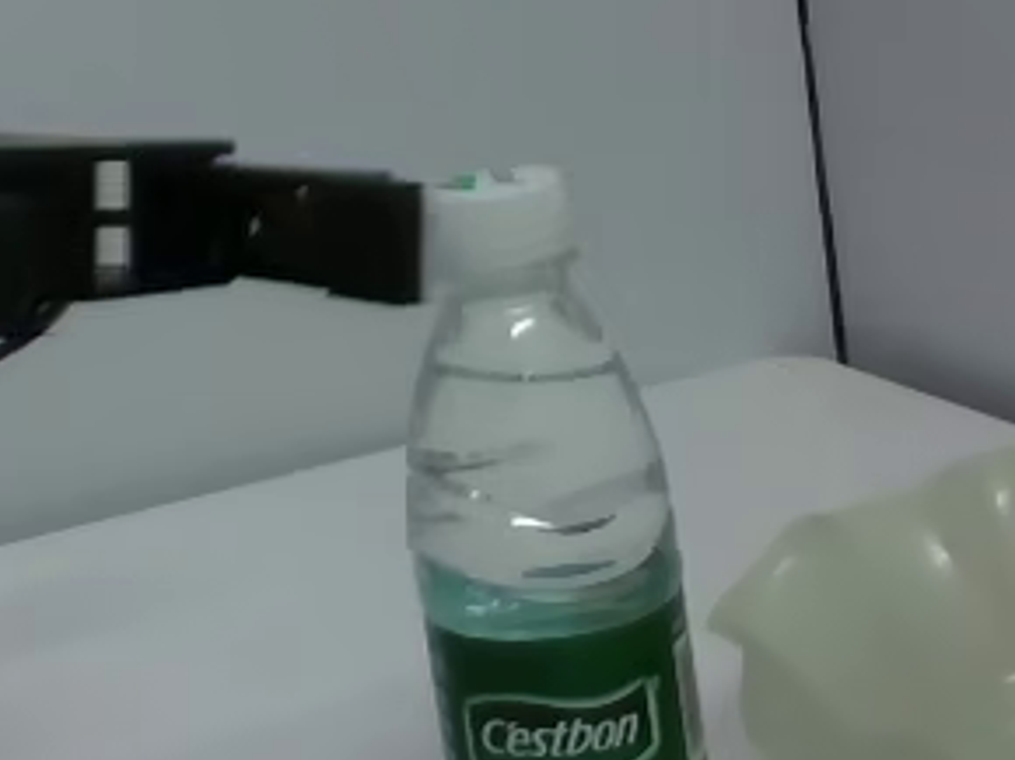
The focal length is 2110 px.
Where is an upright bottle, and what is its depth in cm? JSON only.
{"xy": [568, 625], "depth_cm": 45.6}
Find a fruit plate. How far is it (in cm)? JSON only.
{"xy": [929, 674], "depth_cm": 55.3}
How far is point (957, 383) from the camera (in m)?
0.876
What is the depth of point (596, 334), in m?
0.469
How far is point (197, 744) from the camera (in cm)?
63.6
